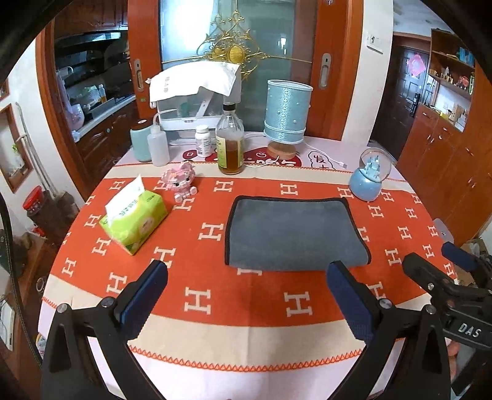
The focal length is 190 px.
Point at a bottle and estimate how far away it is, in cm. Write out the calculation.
Pixel: (230, 144)
Edge pixels: (215, 137), (243, 137)
Apparent span = 243 - 215 = 28 px
Actual span ≈ 7.1 cm
Depth = focal length × actual span / apparent span = 190 × 7.1 / 28 = 48.2 cm
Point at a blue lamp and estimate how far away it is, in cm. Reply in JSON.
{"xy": [286, 118], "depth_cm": 49.4}
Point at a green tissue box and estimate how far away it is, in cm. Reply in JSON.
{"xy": [134, 219], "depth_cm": 32.9}
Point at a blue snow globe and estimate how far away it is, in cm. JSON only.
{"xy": [370, 175], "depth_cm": 43.2}
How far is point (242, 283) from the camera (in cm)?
31.8
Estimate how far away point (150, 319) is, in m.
0.26
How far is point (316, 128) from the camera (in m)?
0.75
